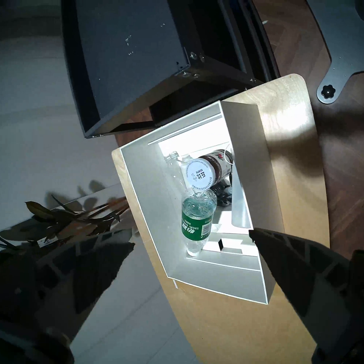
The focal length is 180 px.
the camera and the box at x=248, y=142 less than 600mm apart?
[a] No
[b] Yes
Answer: [b] Yes
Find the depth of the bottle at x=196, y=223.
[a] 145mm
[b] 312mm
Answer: [b] 312mm
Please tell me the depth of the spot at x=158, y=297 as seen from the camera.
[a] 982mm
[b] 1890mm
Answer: [b] 1890mm
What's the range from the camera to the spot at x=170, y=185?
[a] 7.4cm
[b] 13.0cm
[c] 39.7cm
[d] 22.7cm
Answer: [c] 39.7cm
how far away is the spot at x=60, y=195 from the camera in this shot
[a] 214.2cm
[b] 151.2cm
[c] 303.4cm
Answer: [b] 151.2cm
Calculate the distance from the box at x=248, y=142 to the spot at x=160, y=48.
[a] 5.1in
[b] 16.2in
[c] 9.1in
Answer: [c] 9.1in
